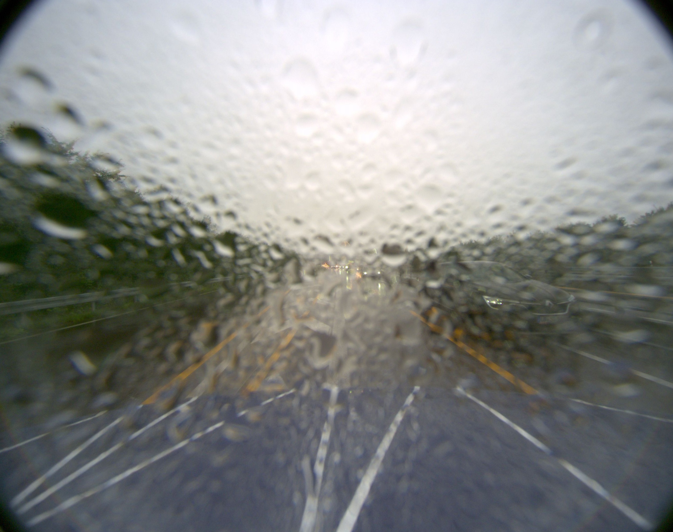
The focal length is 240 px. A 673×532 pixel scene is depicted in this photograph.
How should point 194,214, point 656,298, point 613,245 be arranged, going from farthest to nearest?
1. point 613,245
2. point 194,214
3. point 656,298

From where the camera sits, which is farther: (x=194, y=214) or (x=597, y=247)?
(x=597, y=247)

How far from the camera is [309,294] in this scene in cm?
1360

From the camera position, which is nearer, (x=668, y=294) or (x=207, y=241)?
(x=668, y=294)

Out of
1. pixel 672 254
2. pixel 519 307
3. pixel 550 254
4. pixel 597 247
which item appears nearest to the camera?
pixel 519 307

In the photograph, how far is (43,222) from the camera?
9917 mm

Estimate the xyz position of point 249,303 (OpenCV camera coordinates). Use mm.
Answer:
(-4027, 1594, 10821)

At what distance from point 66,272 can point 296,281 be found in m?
15.9

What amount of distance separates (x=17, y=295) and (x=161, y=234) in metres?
9.93

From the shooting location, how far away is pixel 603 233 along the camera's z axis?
112 feet

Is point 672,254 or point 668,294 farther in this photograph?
point 672,254

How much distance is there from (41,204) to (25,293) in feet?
12.8

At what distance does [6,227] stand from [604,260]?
57129mm

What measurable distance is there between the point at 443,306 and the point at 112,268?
1801 centimetres

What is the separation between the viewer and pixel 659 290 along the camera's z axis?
395 inches

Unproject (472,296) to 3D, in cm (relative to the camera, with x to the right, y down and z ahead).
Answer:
(297, 61, 520)

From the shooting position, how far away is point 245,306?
10.3m

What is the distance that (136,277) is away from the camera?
1508 centimetres

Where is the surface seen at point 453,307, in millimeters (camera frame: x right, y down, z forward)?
(2763, 927, 5634)

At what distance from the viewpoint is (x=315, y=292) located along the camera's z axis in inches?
587

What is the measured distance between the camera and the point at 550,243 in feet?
141

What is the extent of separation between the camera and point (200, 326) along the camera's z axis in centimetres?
678

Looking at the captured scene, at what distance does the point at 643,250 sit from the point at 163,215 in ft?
174
